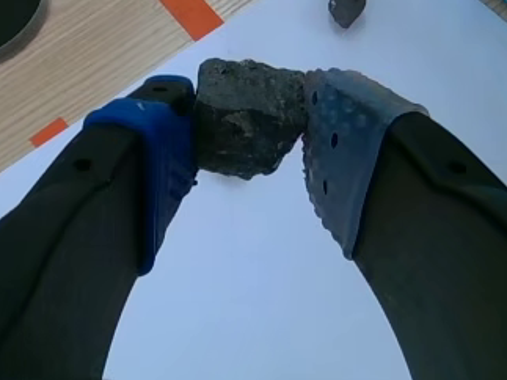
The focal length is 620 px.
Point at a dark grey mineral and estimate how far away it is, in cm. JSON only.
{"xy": [242, 118], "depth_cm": 13.8}
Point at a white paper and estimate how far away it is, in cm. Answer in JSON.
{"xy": [284, 341], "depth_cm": 26.8}
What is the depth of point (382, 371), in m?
0.26
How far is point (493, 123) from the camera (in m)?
0.30
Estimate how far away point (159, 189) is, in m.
0.12
